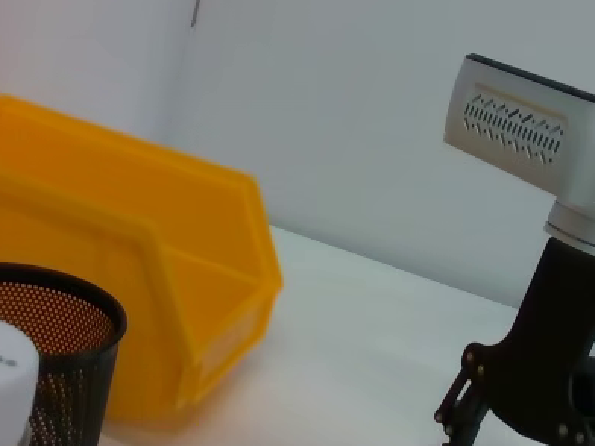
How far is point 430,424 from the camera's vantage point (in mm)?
583

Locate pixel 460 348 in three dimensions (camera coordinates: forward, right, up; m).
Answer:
(0.718, 0.127, -0.098)

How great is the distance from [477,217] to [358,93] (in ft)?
0.524

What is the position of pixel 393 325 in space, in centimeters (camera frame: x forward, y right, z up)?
(73.1, 7.6, -8.2)

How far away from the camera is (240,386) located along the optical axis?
22.47 inches

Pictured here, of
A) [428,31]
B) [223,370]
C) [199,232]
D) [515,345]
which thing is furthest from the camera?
[428,31]

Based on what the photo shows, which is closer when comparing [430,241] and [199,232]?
[199,232]

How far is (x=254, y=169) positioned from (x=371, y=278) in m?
0.173

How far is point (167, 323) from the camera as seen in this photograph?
456 millimetres

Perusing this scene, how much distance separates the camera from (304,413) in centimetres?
55.6

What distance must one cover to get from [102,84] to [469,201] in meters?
0.346

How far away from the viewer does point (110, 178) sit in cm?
58.5

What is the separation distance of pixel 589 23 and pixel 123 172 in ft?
1.429

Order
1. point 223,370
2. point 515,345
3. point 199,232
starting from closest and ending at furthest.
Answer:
point 515,345 → point 223,370 → point 199,232

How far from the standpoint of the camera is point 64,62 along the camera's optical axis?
26.85 inches

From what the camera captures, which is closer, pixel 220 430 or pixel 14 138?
pixel 220 430

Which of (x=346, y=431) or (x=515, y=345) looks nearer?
(x=515, y=345)

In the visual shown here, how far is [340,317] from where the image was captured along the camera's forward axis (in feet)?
2.353

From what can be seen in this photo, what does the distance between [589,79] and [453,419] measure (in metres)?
0.415

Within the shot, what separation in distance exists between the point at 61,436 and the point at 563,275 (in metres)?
0.232

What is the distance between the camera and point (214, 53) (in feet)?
2.922

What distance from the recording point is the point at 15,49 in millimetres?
618

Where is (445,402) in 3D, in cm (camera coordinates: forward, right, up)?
(51.0, 8.2, -10.0)
